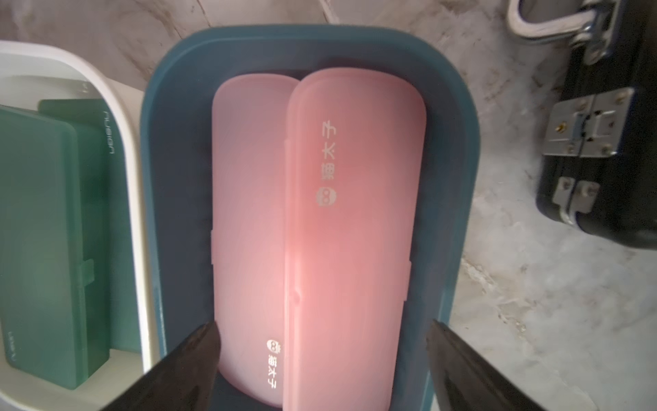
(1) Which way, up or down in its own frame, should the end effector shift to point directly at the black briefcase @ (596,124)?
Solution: up
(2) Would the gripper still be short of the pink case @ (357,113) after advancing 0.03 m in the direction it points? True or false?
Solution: true
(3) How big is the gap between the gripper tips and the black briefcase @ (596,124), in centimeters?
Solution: 16.0 cm
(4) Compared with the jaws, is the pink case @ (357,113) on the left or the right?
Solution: right
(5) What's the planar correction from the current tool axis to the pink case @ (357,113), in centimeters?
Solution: 1.5 cm to the right, 7.5 cm up
